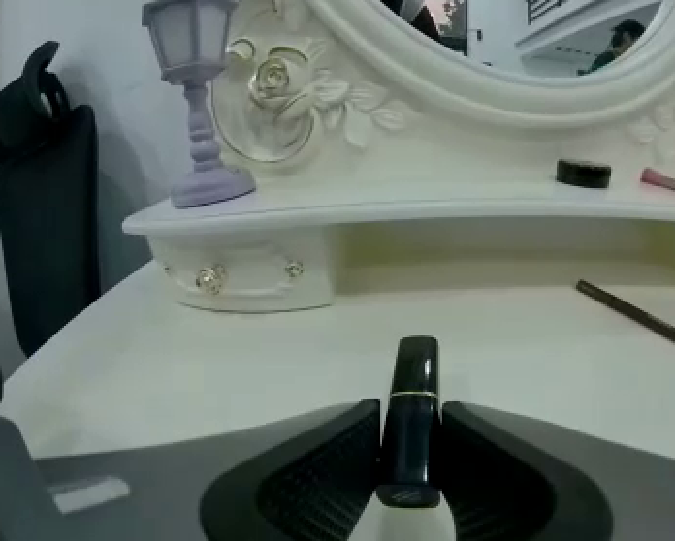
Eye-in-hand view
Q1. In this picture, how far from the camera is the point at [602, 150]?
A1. The point at [602, 150] is at a depth of 209 mm.

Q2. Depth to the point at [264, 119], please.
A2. The distance from the camera to the point at [264, 119] is 288 mm.

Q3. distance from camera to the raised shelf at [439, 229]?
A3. The z-distance from the camera to the raised shelf at [439, 229] is 295 mm.

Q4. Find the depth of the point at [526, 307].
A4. The camera is separated from the point at [526, 307] by 199 mm.

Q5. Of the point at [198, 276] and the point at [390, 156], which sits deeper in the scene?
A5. Of the point at [198, 276] and the point at [390, 156], the one farther from the camera is the point at [390, 156].

